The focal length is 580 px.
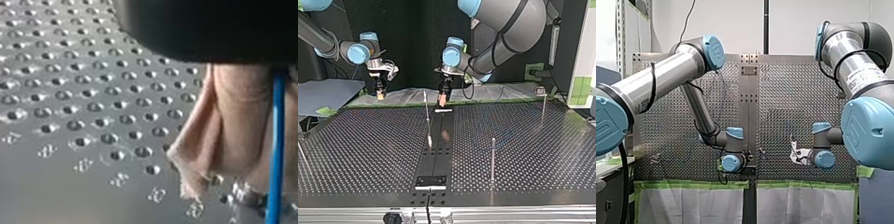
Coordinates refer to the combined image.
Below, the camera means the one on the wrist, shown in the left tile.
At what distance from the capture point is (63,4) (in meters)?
0.428

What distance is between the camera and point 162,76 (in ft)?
1.186

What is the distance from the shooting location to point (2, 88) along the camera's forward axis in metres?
0.339

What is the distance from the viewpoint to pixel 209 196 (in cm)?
28.0

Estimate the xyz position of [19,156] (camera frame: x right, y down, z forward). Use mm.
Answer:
(-61, 22, 289)

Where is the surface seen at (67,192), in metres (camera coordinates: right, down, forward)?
(-0.037, 0.037, 0.273)

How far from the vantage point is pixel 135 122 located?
0.321 m

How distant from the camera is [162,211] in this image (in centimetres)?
26.8

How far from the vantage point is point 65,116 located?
319mm

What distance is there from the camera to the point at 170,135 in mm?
315

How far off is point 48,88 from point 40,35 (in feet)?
0.205

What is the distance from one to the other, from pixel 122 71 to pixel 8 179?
113mm

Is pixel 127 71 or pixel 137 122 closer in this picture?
pixel 137 122

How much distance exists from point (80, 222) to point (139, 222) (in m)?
0.026

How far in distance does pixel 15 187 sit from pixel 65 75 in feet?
0.322
